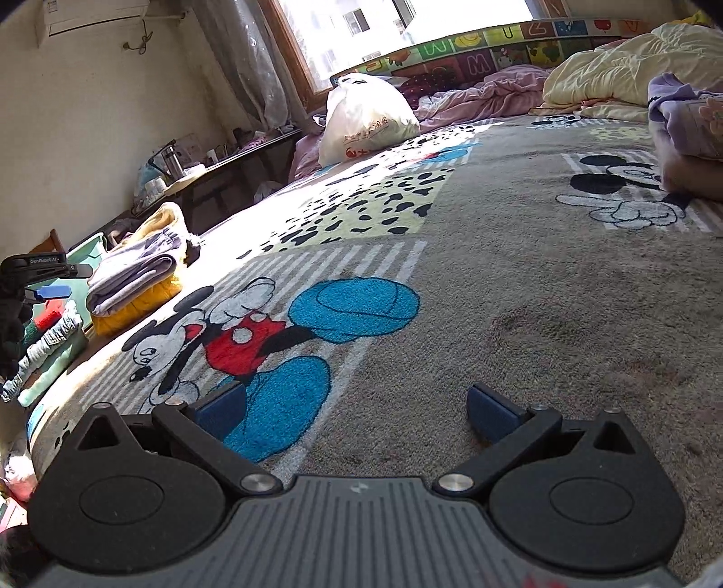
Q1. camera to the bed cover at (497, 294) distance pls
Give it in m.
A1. The bed cover at (497, 294) is at a depth of 0.195 meters.

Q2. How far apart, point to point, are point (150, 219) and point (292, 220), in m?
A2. Point (150, 219) and point (292, 220) are 0.307 meters apart.

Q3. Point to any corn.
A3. I'd need a view that shows the corn, and this one doesn't.

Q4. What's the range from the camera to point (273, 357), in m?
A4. Relative to the camera, point (273, 357) sits at a depth of 0.223 meters.

